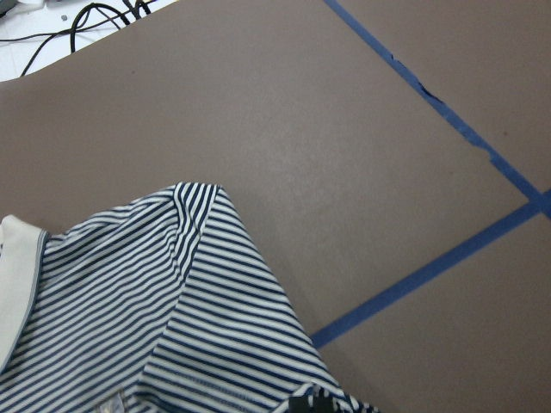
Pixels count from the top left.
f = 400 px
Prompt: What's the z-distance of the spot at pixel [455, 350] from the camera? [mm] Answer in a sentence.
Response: The depth of the spot at pixel [455, 350] is 243mm.

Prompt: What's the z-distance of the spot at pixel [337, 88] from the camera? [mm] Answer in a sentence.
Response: The depth of the spot at pixel [337, 88] is 360mm.

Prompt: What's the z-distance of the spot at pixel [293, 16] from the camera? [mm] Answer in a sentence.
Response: The depth of the spot at pixel [293, 16] is 416mm.

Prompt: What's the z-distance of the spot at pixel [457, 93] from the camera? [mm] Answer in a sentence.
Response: The depth of the spot at pixel [457, 93] is 334mm.

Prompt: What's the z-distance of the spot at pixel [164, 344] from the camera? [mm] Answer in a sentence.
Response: The depth of the spot at pixel [164, 344] is 266mm.

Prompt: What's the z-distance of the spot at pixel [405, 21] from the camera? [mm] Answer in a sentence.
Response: The depth of the spot at pixel [405, 21] is 385mm.

